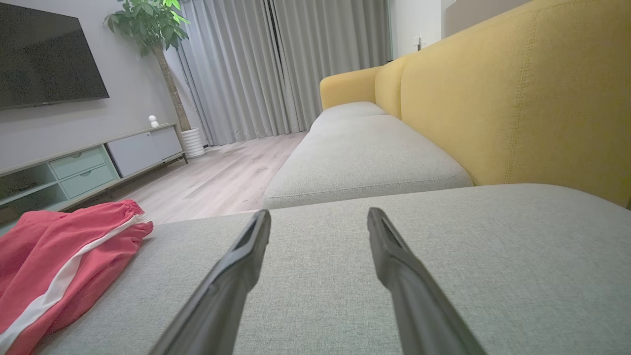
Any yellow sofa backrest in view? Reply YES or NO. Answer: YES
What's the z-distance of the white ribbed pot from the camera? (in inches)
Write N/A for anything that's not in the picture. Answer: 124.1 in
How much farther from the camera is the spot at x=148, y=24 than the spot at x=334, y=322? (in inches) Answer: 92.3 in
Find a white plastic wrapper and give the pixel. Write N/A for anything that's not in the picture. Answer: N/A
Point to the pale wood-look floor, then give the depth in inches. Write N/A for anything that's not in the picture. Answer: x=222, y=178, 83.0 in
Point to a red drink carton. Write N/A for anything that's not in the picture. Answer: N/A
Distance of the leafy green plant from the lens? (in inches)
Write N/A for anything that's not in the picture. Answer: 100.0 in
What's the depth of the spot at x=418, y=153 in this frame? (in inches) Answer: 27.1 in
